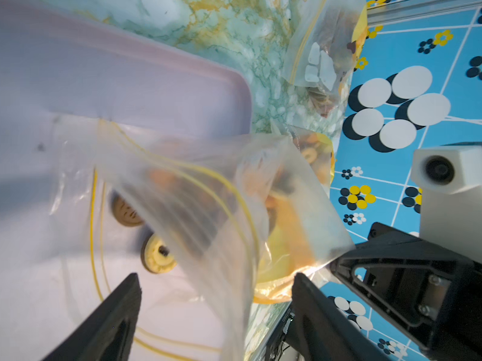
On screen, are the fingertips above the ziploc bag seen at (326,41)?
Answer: No
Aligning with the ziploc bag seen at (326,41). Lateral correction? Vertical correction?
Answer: 6.7 in to the right, 4.4 in up
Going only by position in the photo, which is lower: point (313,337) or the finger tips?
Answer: Point (313,337)
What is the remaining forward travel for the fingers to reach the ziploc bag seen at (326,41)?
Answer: Around 11.3 in
